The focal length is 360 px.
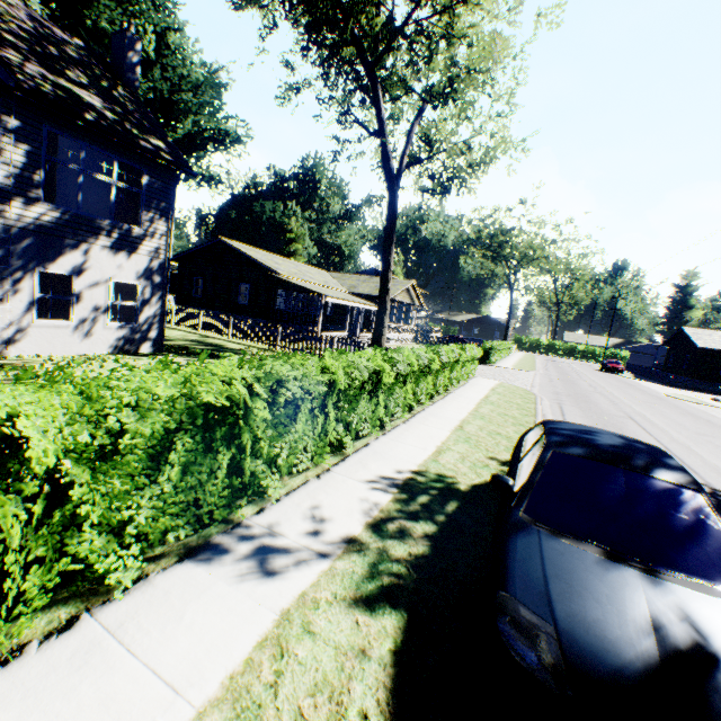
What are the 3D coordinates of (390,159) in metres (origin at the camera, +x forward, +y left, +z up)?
(16.34, -1.35, 9.12)

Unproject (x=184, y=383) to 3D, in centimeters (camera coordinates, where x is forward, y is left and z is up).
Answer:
(326, 160, -21)

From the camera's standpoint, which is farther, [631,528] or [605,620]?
[631,528]

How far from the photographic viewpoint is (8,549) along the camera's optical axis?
2436 mm

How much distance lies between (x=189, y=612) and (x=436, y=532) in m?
2.84

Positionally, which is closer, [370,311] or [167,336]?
[167,336]

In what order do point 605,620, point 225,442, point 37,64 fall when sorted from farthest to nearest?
point 37,64
point 225,442
point 605,620

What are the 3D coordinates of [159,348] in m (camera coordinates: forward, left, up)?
(13.96, 7.79, 0.46)

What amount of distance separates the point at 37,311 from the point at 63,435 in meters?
11.1

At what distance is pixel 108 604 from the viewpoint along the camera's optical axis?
2844mm

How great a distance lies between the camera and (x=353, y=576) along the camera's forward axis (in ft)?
11.6

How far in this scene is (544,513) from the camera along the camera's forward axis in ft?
10.4

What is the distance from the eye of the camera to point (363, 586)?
3.43 metres

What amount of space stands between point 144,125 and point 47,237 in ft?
19.1

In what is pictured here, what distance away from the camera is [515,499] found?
342cm

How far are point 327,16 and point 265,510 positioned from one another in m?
20.0

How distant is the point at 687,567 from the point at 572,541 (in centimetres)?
78

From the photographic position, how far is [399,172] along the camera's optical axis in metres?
16.9

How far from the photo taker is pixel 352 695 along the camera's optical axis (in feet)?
8.00

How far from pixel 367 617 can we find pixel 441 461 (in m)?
4.10

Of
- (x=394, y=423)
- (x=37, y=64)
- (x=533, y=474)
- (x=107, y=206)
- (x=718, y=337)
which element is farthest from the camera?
(x=718, y=337)

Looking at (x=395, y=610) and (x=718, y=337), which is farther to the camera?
(x=718, y=337)

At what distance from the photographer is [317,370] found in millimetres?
5102
